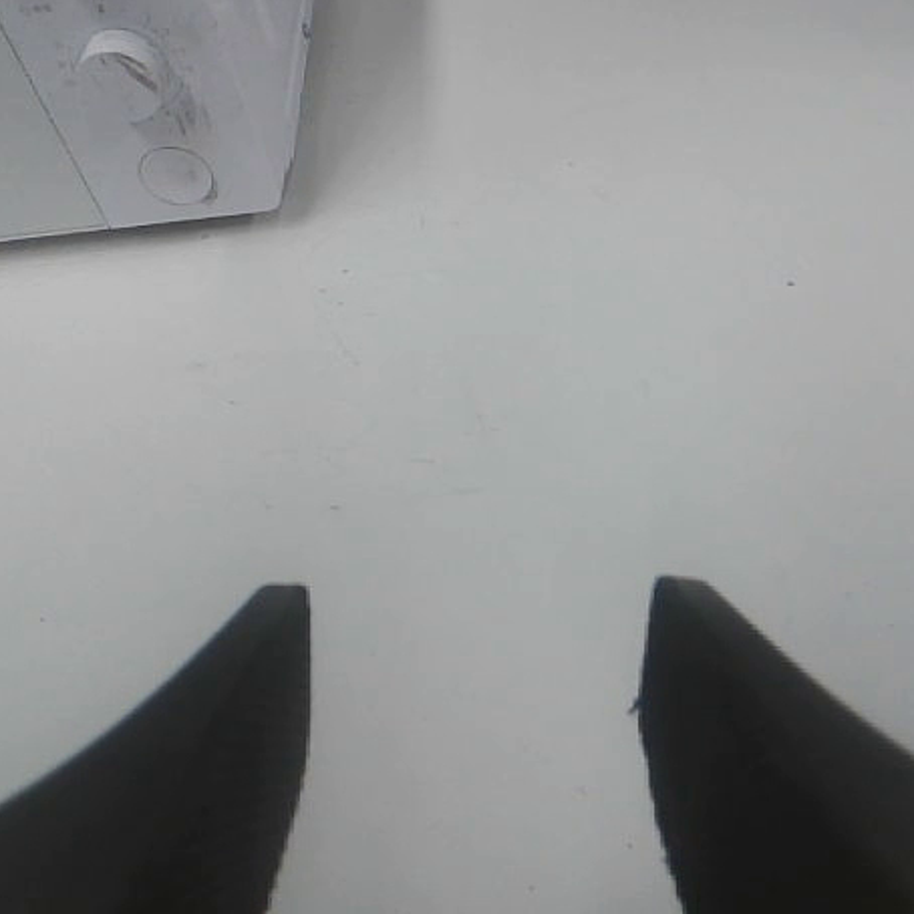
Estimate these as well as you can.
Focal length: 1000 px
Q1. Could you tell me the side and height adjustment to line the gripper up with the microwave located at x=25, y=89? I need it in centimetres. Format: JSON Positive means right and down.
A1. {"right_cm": -19.9, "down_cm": -3.6}

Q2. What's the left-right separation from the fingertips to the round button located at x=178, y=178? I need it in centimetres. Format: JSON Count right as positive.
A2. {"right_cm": -14.1}

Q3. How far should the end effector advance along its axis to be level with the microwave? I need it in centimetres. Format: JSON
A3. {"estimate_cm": 39.0}

